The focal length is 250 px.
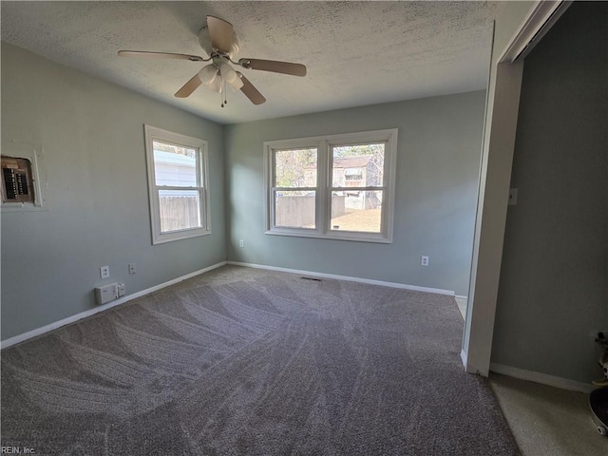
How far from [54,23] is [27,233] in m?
1.63

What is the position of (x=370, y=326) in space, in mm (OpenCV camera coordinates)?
(636, 947, 2373)

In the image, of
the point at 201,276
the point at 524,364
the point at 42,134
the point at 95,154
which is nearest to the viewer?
the point at 524,364

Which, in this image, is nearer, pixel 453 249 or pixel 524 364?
pixel 524 364

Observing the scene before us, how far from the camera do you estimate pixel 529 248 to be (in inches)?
63.3

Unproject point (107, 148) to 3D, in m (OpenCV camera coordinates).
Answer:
(-2.10, -0.85, 2.63)

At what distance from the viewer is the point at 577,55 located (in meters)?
1.43

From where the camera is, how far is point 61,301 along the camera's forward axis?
2.34m

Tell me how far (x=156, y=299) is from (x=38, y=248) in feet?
3.84

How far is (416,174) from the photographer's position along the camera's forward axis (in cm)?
312

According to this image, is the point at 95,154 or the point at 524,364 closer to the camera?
the point at 524,364

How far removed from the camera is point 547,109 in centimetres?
150

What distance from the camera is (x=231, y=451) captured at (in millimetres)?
1197

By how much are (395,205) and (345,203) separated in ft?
2.26

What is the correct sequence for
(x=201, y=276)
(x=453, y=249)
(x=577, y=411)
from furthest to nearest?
(x=201, y=276)
(x=453, y=249)
(x=577, y=411)

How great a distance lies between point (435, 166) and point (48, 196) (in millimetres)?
4026

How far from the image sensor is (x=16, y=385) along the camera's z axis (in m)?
1.59

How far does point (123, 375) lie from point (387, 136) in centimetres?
355

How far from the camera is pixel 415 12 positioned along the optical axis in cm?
160

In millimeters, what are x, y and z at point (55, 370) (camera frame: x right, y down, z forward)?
(-1751, 1008, 1736)

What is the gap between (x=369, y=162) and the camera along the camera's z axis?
3.38 meters

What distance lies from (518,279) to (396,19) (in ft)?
6.33
